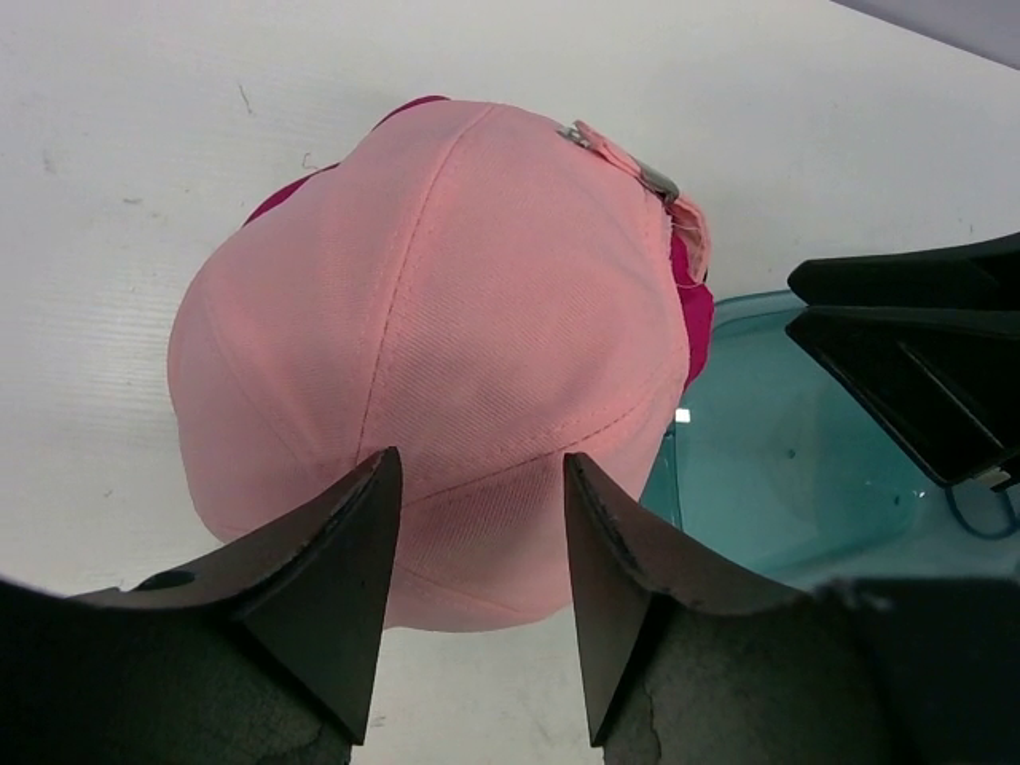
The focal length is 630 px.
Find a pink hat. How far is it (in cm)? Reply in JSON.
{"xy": [455, 298], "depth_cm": 16.2}
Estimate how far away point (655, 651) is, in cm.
6.0
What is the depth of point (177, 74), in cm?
35.0
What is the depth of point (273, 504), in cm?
17.2
